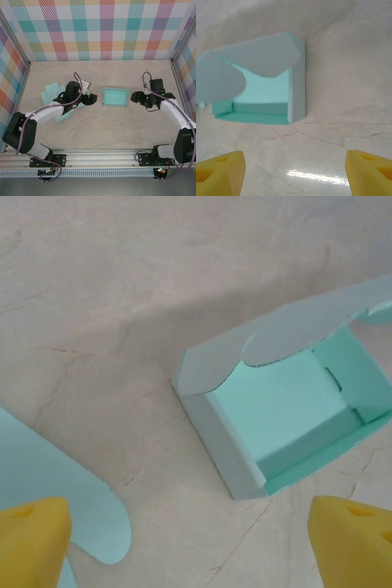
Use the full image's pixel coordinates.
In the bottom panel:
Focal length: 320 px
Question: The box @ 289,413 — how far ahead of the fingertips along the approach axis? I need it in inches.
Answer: Roughly 6.6in.

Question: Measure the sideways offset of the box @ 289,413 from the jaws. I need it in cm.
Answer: I'd say 8.7cm right.

